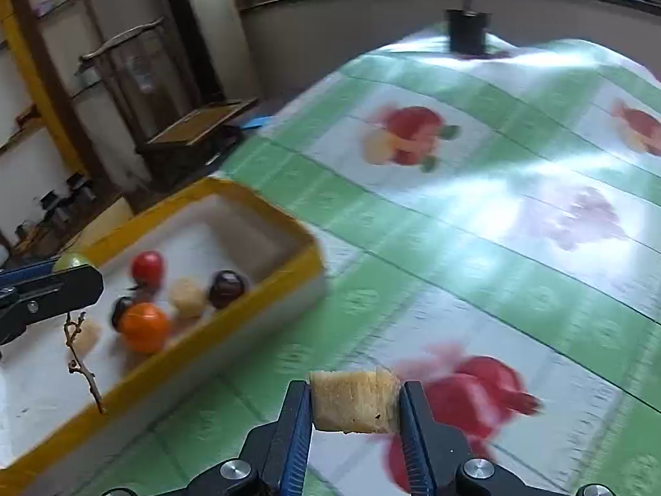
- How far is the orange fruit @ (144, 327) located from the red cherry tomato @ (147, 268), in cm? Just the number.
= 6.7
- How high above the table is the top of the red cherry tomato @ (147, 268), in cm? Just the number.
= 3.3
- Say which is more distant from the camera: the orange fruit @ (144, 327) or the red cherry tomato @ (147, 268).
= red cherry tomato
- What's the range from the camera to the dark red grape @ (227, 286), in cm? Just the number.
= 26.2
